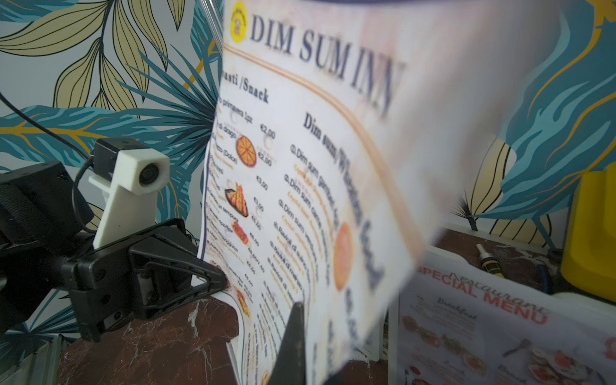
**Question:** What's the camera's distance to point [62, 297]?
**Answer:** I'd estimate 541 millimeters.

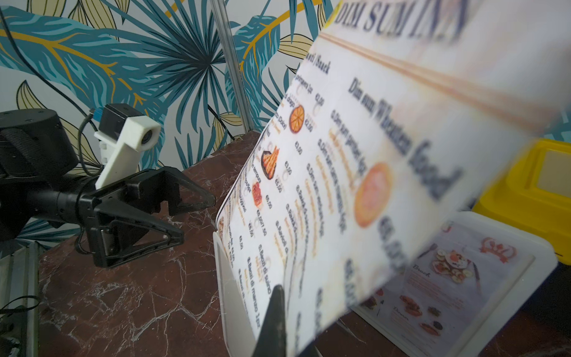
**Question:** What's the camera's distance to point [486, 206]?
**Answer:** I'd estimate 265 millimeters.

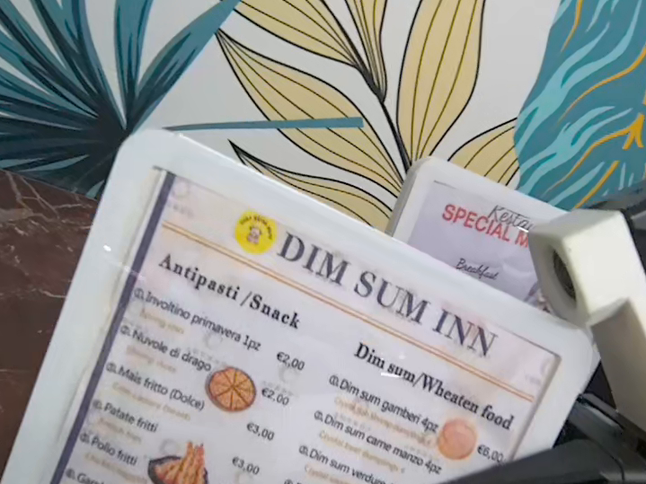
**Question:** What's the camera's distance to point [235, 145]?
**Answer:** I'd estimate 597 millimeters.

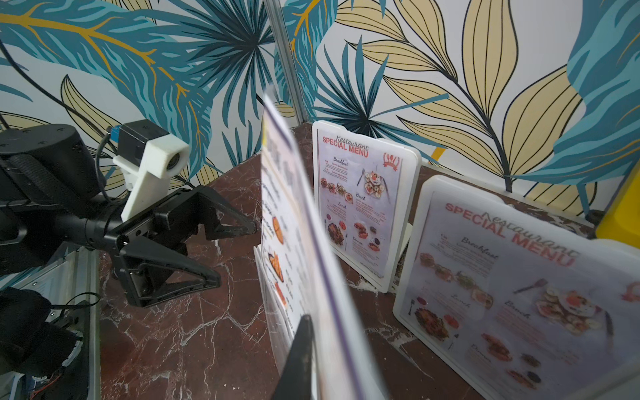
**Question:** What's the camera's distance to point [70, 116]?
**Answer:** I'd estimate 502 millimeters.

